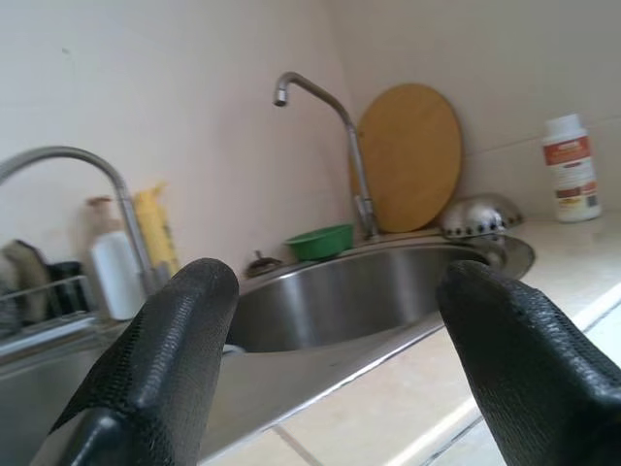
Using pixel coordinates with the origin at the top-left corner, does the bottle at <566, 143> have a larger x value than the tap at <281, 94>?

Yes

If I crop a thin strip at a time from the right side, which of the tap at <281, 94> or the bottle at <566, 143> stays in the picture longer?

The tap

